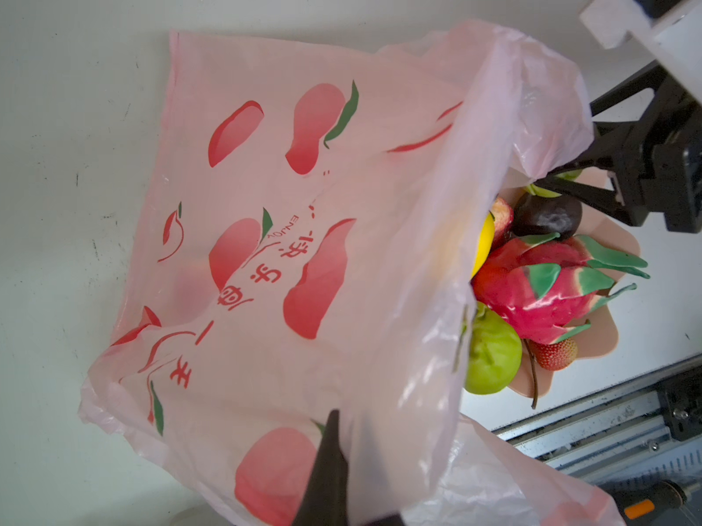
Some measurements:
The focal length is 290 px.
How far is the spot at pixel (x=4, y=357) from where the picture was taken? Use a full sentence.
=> The spot at pixel (x=4, y=357) has a depth from the camera of 0.273 m.
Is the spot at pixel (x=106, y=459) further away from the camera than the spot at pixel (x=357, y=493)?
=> Yes.
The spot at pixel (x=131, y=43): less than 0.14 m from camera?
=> No.
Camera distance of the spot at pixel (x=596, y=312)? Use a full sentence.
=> Seen from the camera, the spot at pixel (x=596, y=312) lies at a depth of 0.326 m.
